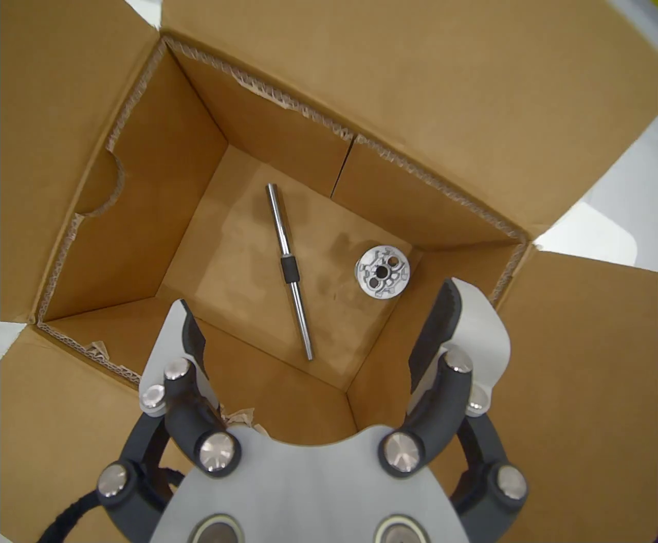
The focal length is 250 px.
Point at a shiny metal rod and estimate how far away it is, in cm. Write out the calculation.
Position in the image: (289, 265)
Endpoints: (270, 183), (311, 360)
Size in the image = √((311 - 270)² + (360 - 183)²) = 182 px
Real size ≈ 22.4 cm
Distance from the camera = focal length × real size / size in the image = 250 × 22.4 / 182 = 30.8 cm
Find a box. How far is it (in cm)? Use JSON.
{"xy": [439, 130], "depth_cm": 14.8}
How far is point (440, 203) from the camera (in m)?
0.185
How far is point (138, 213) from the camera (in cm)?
21.9
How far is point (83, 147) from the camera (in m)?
0.147
